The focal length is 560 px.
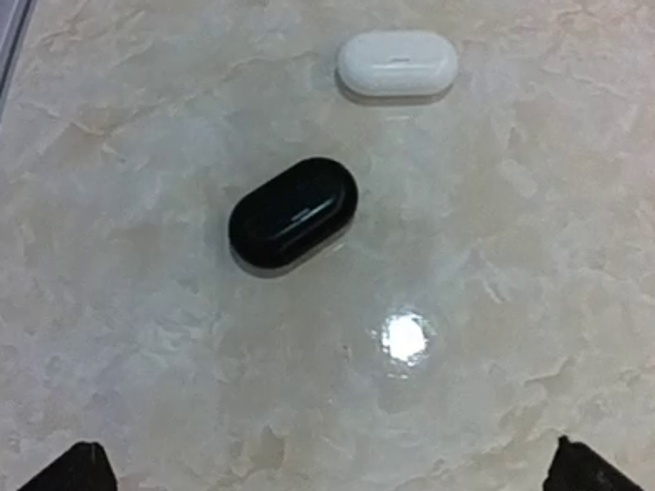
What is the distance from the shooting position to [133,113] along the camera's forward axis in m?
0.311

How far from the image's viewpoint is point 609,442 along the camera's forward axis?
24.3 centimetres

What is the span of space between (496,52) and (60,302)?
288 mm

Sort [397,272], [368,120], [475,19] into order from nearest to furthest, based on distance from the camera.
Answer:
1. [397,272]
2. [368,120]
3. [475,19]

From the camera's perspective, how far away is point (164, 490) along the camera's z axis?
24.4 cm

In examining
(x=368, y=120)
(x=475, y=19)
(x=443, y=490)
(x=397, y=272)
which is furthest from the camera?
(x=475, y=19)

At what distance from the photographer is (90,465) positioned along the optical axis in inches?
3.68

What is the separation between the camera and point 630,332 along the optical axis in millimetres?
259

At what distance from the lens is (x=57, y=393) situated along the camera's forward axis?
260 millimetres

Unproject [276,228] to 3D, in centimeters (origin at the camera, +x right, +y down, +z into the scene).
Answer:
(-2.4, -0.8, 26.2)

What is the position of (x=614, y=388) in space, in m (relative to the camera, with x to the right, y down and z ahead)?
(0.141, 0.074, 0.251)

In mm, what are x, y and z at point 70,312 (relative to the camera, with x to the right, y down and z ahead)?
(-133, 37, 273)

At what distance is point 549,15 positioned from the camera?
326mm

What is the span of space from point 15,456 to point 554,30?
0.399m

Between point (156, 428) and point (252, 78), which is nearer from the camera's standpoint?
point (156, 428)

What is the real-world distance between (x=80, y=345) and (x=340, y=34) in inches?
9.13

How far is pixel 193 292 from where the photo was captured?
0.903 feet

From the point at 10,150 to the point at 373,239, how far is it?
8.91 inches

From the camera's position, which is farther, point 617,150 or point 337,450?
point 617,150

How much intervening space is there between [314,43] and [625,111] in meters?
0.194

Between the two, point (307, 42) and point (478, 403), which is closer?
point (478, 403)

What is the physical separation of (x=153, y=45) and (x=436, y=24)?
179 millimetres

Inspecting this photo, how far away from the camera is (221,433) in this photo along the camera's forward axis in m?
0.253
